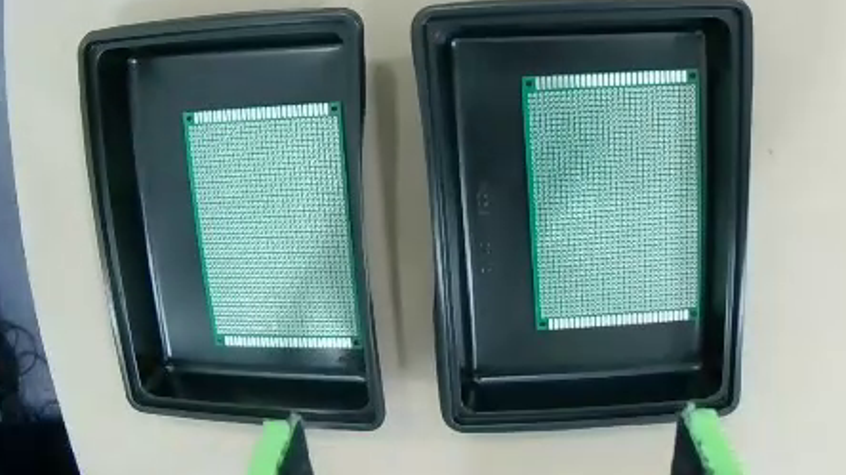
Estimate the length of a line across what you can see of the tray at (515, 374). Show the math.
Physical span ≈ 13.5 cm
Edges: (434, 219), (746, 202)
Apparent span = √((746 − 434)² + (219 − 202)²) = 312 px
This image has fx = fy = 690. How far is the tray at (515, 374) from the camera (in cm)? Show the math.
Distance = focal length × physical span ÷ apparent span = 690 × 13.5 ÷ 312 = 29.9 cm
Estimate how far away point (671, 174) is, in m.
0.300
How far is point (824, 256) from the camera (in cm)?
32.2
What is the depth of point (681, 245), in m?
0.309
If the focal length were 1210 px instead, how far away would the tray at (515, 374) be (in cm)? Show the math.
Distance = focal length × physical span ÷ apparent span = 1210 × 13.5 ÷ 312 = 52.4 cm
